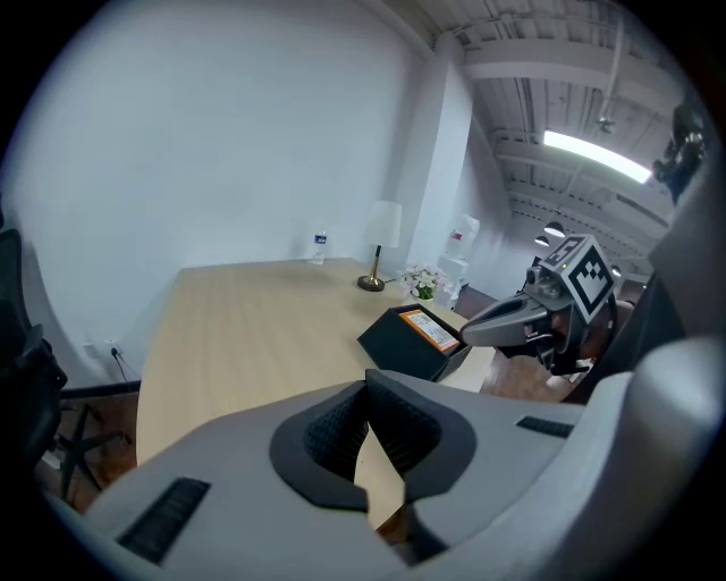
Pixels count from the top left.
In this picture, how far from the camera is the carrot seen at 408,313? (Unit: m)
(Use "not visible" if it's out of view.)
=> not visible
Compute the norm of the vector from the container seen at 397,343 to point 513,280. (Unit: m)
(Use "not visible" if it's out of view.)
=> ~4.86 m
